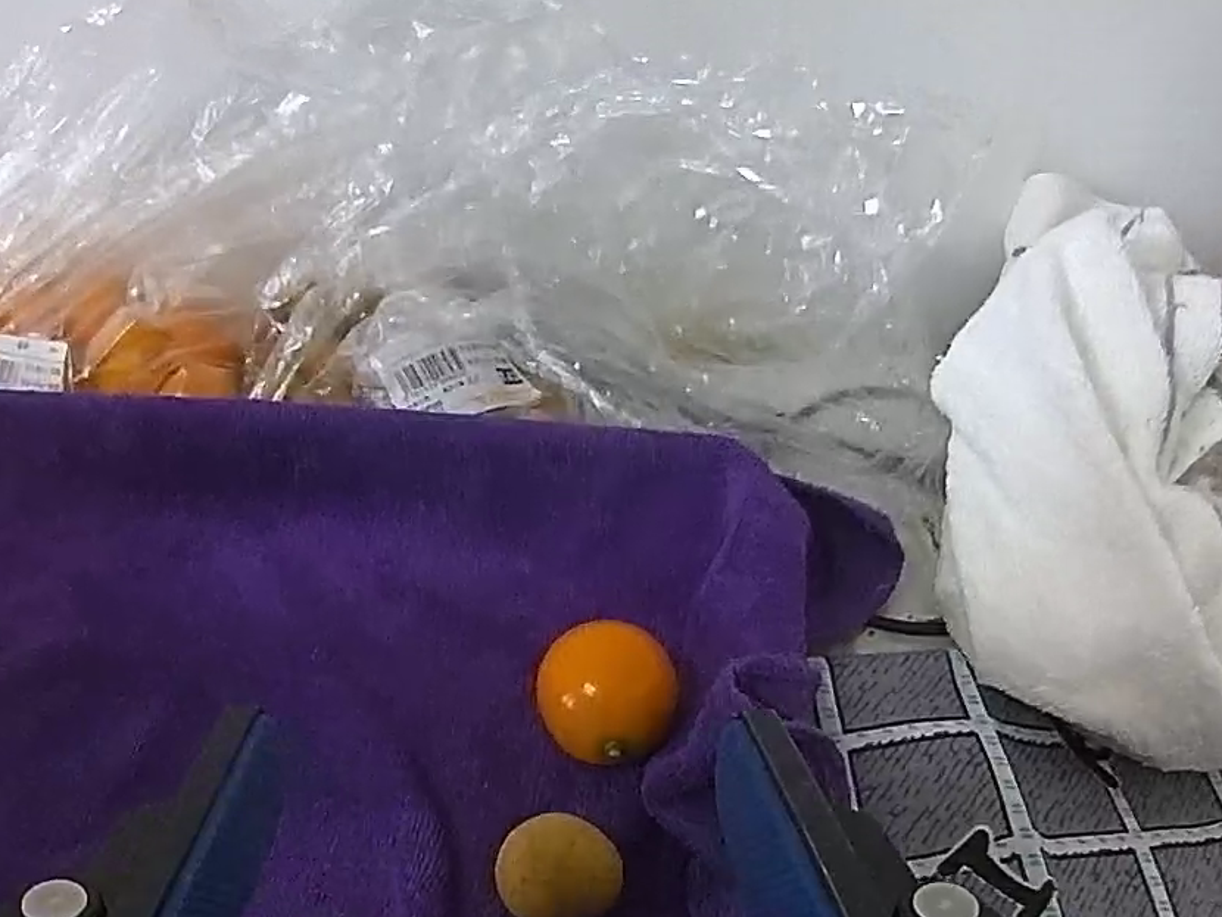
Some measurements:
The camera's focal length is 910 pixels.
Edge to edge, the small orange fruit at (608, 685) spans 3.3 cm.
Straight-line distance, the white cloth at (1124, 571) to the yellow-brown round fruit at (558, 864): 15.6 cm.
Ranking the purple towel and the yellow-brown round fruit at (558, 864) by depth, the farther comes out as the purple towel.
